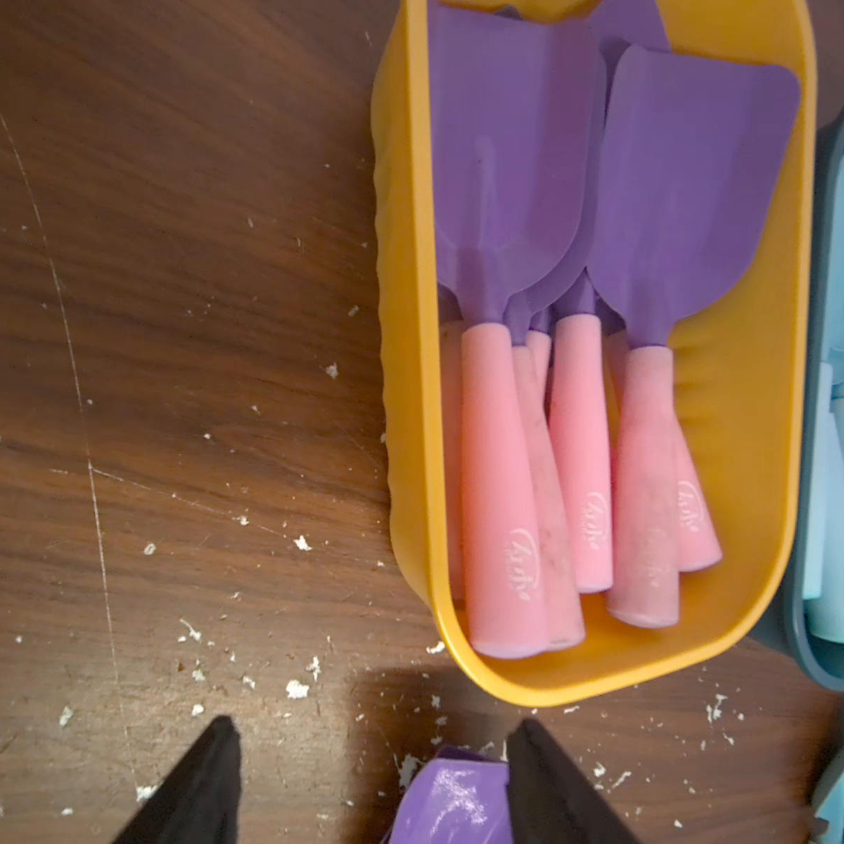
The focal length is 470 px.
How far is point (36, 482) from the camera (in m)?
0.162
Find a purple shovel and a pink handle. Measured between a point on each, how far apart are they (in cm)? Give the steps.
Purple shovel: pixel (512, 72), depth ~ 17.2 cm
Pink handle: pixel (503, 575), depth ~ 16.0 cm
Offset in the image plane ~ 16.8 cm
Depth offset = 17.2 - 16.0 = 1.2 cm
Straight-line distance = sqrt(offset in the image plane**2 + depth offset**2) = sqrt(16.8**2 + 1.2**2) = 16.8 cm
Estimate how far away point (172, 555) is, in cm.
17.9
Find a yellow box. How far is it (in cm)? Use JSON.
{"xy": [742, 344], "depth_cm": 19.4}
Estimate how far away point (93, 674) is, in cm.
17.3
